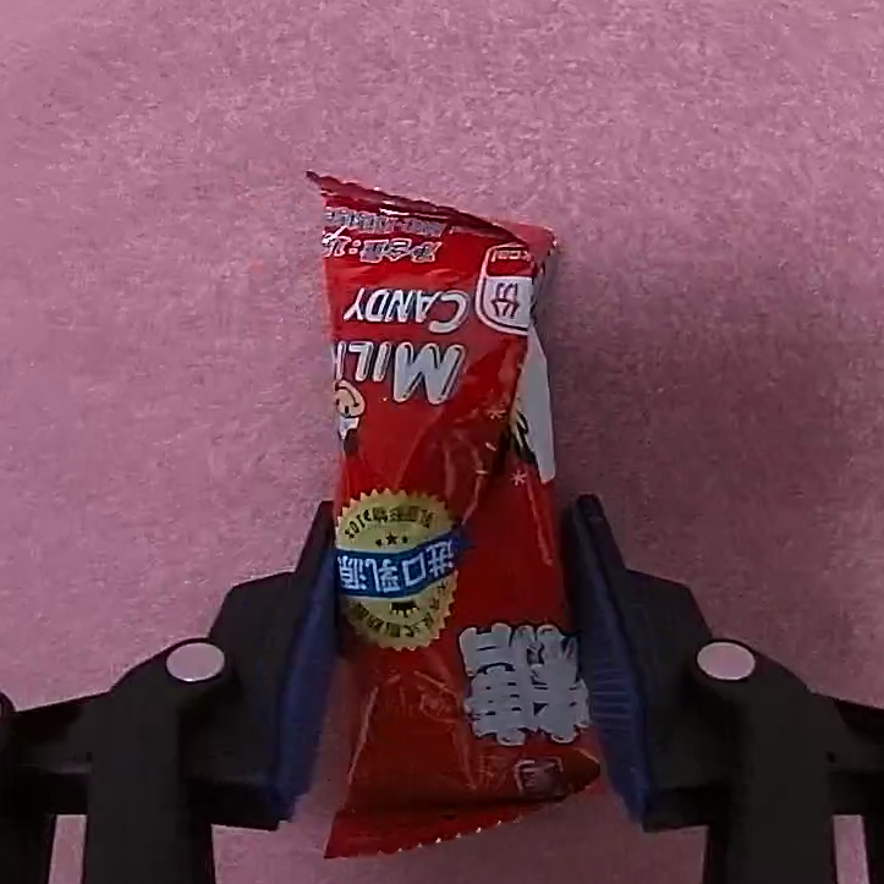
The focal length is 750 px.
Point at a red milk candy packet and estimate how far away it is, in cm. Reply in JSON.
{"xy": [445, 515], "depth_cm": 10.2}
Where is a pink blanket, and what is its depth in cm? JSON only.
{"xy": [824, 64], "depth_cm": 11.5}
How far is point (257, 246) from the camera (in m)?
0.127
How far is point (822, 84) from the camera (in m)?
0.115
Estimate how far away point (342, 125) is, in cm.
12.6
